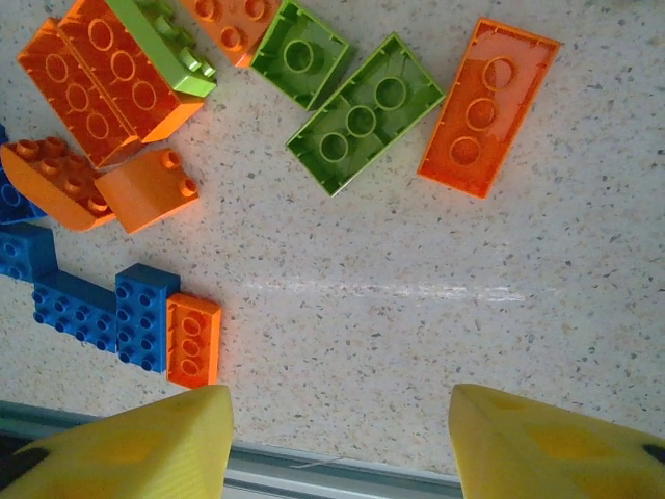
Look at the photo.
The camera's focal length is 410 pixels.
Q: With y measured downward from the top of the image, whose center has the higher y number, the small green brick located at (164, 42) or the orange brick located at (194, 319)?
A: the orange brick
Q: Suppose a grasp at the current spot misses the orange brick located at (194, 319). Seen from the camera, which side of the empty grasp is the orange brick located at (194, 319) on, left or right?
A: left
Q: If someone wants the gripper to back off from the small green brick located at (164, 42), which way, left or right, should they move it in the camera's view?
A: right
